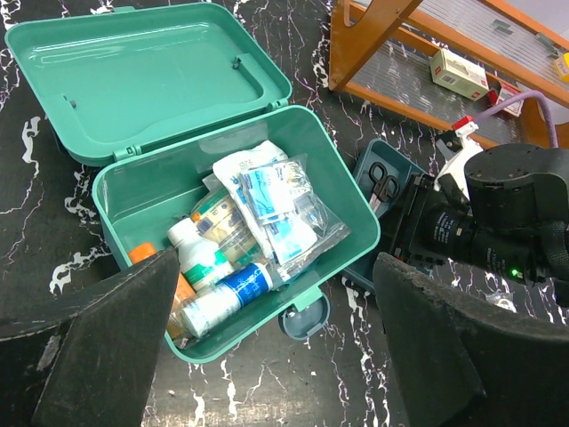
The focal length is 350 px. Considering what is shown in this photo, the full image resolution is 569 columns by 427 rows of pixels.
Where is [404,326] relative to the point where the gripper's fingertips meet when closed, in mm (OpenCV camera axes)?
(43, 17, -37)

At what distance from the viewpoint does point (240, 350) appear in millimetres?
369

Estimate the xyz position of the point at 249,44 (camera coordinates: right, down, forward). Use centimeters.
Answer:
(-3.1, -18.5, 37.4)

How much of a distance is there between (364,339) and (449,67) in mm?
510

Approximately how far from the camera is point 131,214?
359 millimetres

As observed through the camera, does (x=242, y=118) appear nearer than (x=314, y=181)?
Yes

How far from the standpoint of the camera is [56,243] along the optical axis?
0.328 m

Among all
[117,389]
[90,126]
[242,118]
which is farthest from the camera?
[242,118]

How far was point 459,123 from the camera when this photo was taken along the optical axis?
1.211 ft

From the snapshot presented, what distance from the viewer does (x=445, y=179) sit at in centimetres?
36.3

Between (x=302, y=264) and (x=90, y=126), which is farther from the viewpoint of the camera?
(x=302, y=264)

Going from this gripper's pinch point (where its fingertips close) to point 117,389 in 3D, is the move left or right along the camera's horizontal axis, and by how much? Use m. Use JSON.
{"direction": "left", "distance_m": 0.043}

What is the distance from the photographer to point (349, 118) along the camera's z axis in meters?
0.538

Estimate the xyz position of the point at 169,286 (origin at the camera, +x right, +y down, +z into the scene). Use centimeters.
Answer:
(-4.4, 2.8, 14.0)

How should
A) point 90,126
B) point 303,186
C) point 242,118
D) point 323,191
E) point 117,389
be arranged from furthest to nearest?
point 323,191 > point 303,186 > point 242,118 > point 90,126 > point 117,389

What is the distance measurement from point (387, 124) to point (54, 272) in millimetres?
502

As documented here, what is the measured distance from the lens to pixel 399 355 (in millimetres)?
116

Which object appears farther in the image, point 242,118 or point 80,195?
point 80,195

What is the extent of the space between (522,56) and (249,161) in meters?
0.445

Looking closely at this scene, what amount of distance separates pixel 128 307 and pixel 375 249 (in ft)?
1.212

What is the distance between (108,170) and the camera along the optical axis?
0.245 meters

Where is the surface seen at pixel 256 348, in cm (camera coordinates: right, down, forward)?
(-2.3, 14.3, 37.6)

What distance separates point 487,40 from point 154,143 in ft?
1.550

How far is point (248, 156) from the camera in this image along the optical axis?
36.4 centimetres

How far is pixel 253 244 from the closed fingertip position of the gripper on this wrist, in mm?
213

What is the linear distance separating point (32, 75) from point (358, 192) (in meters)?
0.298

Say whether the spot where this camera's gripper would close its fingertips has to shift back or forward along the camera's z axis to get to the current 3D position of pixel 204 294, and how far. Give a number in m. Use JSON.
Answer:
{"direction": "forward", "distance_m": 0.153}
